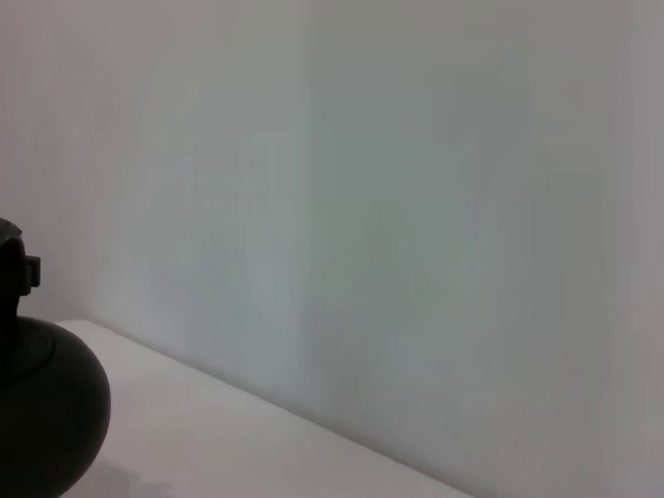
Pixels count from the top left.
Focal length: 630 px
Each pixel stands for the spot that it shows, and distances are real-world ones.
<question>Next, the distance between the spot at pixel (62, 307) and the spot at pixel (148, 205).</question>
<answer>282 mm.</answer>
<question>Tell me: the spot at pixel (285, 434) or the spot at pixel (391, 229), which is nearer the camera?</question>
<answer>The spot at pixel (391, 229).</answer>
<question>Given the spot at pixel (62, 307) and the spot at pixel (604, 114), return the one closer to the camera.</question>
<answer>The spot at pixel (604, 114).</answer>
<question>Which one is closer up, the spot at pixel (148, 205) or the spot at pixel (356, 463)?</question>
<answer>The spot at pixel (356, 463).</answer>
<question>Need depth of the spot at pixel (584, 120) from the camera.</question>
<answer>334 mm.</answer>
<question>Could you work out the distance between the spot at pixel (604, 114) and the spot at pixel (584, 120)?</question>
<answer>10 mm.</answer>
<question>Estimate the true distance between the spot at pixel (391, 229) and the spot at pixel (356, 463).</question>
<answer>173 mm.</answer>
